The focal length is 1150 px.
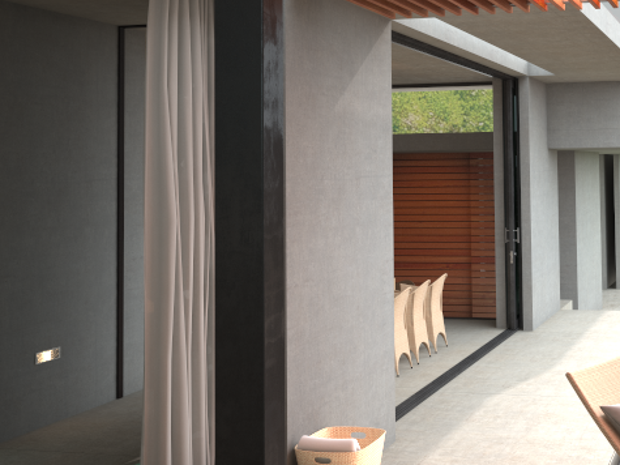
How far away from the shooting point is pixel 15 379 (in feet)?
27.1

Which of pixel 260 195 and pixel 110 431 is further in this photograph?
pixel 110 431

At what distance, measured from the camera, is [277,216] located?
2757 millimetres

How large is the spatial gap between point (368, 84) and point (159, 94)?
2.42m

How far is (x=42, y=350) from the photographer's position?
28.0ft

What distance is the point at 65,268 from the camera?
8.77m

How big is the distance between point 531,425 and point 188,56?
4616 mm

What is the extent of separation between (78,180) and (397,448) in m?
3.12

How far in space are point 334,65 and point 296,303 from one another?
1672 millimetres

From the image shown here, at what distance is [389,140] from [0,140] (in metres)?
2.85

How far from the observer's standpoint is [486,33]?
9881mm

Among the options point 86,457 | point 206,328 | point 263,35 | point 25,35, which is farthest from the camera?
point 25,35

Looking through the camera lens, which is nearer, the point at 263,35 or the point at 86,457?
the point at 263,35

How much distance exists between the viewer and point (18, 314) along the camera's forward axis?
8.26 m

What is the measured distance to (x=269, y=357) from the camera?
273cm

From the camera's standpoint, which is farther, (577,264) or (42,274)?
(577,264)

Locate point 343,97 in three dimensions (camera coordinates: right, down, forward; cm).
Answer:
(23, -93, 794)

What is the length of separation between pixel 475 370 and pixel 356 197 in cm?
445

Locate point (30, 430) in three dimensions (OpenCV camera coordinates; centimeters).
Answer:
(-191, 134, 844)

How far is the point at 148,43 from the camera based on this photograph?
20.9 feet

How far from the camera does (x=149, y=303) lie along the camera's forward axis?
255 inches

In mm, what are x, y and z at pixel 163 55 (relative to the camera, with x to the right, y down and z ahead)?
(-803, -974, 6393)

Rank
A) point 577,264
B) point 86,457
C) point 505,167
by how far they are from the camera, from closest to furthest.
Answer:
point 86,457 < point 505,167 < point 577,264
